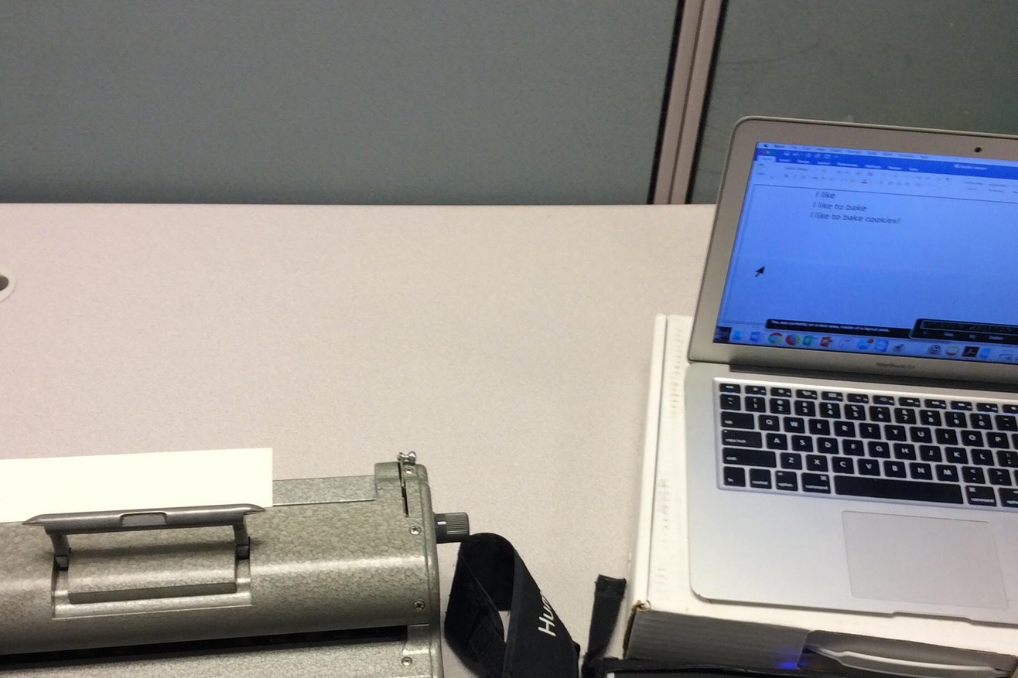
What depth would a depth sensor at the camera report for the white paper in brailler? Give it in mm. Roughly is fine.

About 761 mm.

